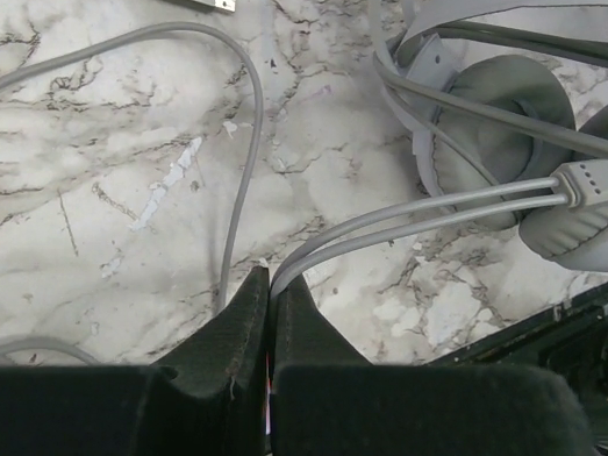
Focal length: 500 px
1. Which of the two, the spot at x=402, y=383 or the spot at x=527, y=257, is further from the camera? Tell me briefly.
The spot at x=527, y=257 is the farther one.
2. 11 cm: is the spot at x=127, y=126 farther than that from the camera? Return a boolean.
true
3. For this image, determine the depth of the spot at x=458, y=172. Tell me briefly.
It's about 27.2 cm away.
